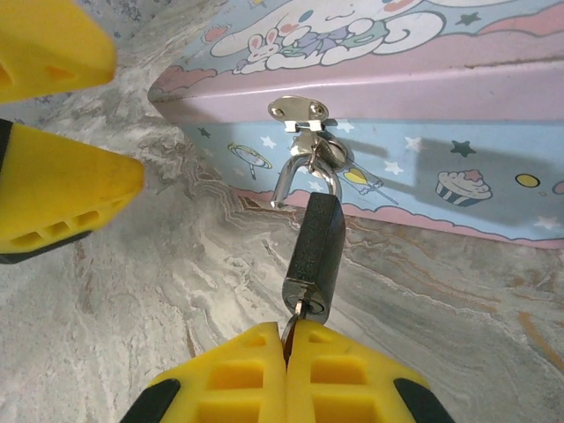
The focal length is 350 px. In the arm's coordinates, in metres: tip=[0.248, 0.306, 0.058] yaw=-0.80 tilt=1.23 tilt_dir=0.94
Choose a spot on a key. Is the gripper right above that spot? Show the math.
Key: at (298, 313)
Spot straight below the gripper: (339, 383)
Gap right in the image ≈ 0.007 m (measured parallel to the ground, though from here the point appears left of the landing spot)
Gap up in the image ≈ 0.003 m
Image right, in the arm's axes = (cos(yaw), sin(yaw)) = (cos(-0.80), sin(-0.80)) = (0.697, -0.717)
Image up, in the arm's axes = (-sin(yaw), cos(yaw)) = (0.717, 0.697)
Move = gap right × image right + gap up × image up = 0.007 × (0.697, -0.717) + 0.003 × (0.717, 0.697) = (0.007, -0.003) m
New position = tip + move = (0.248, 0.306) + (0.007, -0.003) = (0.255, 0.303) m
Length of the move = √(0.007² + (-0.003)²) = 0.008 m
Lined up (within 0.02 m)? 0.008 < 0.02, so yes
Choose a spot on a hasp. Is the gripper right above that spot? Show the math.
Hasp: at (298, 109)
Spot straight below the gripper: (339, 383)
Gap right in the image ≈ 0.020 m (measured parallel to the ground, though from here the point appears left of the landing spot)
Gap up in the image ≈ 0.063 m
Image right, in the arm's axes = (cos(yaw), sin(yaw)) = (cos(-0.80), sin(-0.80)) = (0.697, -0.717)
Image up, in the arm's axes = (-sin(yaw), cos(yaw)) = (0.717, 0.697)
Move = gap right × image right + gap up × image up = 0.020 × (0.697, -0.717) + 0.063 × (0.717, 0.697) = (0.059, 0.030) m
New position = tip + move = (0.248, 0.306) + (0.059, 0.030) = (0.307, 0.336) m
Length of the move = √(0.059² + 0.030²) = 0.066 m
Lined up (within 0.02 m)? 0.066 ≥ 0.02, so no
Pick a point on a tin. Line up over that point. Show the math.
Tin: at (424, 166)
Spot straight below the gripper: (339, 383)
Gap right in the image ≈ 0.050 m
Gap up in the image ≈ 0.047 m
Image right, in the arm's axes = (cos(yaw), sin(yaw)) = (cos(-0.80), sin(-0.80)) = (0.697, -0.717)
Image up, in the arm's axes = (-sin(yaw), cos(yaw)) = (0.717, 0.697)
Move = gap right × image right + gap up × image up = 0.050 × (0.697, -0.717) + 0.047 × (0.717, 0.697) = (0.069, -0.003) m
New position = tip + move = (0.248, 0.306) + (0.069, -0.003) = (0.317, 0.303) m
Length of the move = √(0.069² + (-0.003)²) = 0.069 m
Lined up before moving (within 0.02 m)? 0.069 ≥ 0.02, so no
